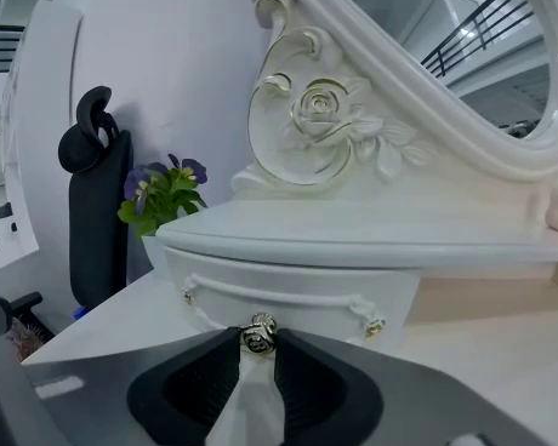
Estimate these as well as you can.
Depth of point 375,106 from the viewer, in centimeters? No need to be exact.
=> ~17 cm.
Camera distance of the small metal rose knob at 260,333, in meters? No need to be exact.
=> ~0.10 m.
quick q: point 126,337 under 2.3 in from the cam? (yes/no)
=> No.
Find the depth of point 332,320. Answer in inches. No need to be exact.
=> ~4 in.
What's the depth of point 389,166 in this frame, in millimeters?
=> ~182 mm.
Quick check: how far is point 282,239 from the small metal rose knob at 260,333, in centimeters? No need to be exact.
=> ~6 cm.
